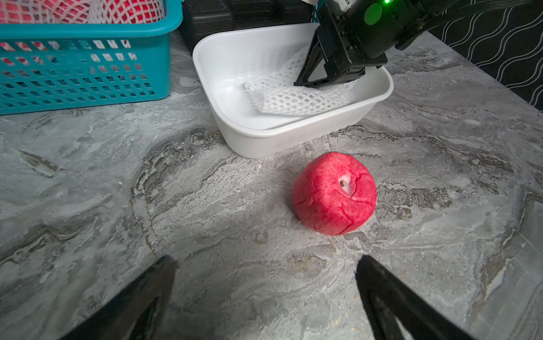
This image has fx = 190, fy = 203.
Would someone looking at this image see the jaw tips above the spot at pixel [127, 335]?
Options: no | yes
yes

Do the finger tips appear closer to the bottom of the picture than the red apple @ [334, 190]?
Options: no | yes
yes

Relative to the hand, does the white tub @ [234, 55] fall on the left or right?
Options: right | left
left

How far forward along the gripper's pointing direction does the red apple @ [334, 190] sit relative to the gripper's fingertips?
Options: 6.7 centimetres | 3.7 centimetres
6.7 centimetres

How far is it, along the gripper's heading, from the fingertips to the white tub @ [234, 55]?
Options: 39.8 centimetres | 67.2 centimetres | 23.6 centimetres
23.6 centimetres

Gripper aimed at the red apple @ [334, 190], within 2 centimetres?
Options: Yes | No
No

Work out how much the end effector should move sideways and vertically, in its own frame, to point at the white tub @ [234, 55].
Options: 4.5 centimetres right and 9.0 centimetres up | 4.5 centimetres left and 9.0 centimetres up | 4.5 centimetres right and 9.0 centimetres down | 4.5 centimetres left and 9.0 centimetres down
4.5 centimetres left and 9.0 centimetres up

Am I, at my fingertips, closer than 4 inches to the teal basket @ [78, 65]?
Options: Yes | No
No

